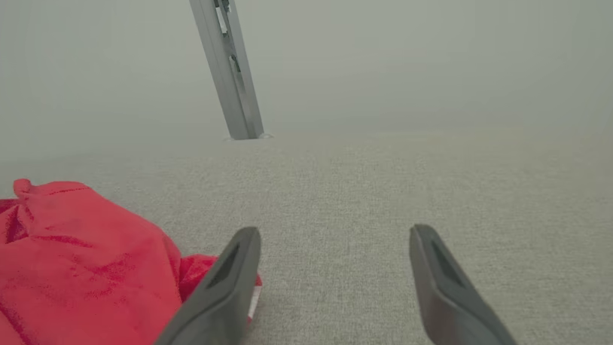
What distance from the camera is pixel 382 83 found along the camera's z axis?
2.228 ft

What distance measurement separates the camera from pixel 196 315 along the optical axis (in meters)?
0.07

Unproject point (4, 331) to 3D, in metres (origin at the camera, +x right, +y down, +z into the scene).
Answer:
(-0.146, 0.077, 0.178)

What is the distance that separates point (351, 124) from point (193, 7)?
340 mm

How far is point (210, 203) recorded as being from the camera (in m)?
0.33

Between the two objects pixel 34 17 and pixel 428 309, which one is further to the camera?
pixel 34 17

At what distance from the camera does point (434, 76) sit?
2.151ft

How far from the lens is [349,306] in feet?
0.69

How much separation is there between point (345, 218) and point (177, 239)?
0.424 feet

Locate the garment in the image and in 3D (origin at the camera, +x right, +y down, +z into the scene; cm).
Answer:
(37, 309), at (-14.1, 7.2, 19.4)

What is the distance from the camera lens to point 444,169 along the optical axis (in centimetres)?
33.4

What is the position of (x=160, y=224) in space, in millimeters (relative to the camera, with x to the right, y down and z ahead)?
(-119, 43, 307)

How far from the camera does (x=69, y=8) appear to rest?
69.4cm

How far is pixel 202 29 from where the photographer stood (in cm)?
68.1

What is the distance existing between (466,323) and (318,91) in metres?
0.67

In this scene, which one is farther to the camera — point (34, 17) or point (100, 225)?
point (34, 17)

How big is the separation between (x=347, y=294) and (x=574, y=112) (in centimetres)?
64.0

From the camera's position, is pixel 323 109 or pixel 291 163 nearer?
pixel 291 163
